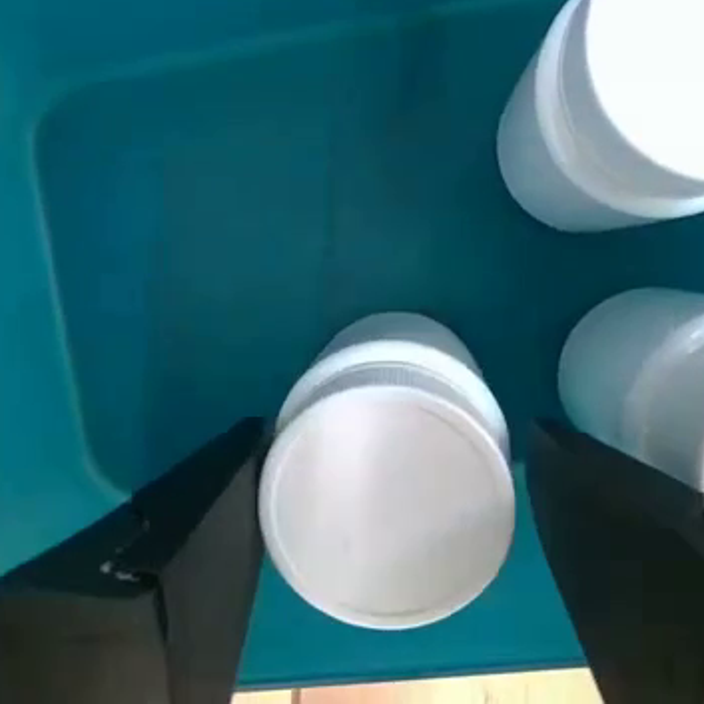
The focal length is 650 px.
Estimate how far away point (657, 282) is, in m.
0.15
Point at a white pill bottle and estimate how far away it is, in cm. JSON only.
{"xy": [385, 493], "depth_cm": 8.8}
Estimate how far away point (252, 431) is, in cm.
9.7
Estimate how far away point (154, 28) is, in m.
0.15
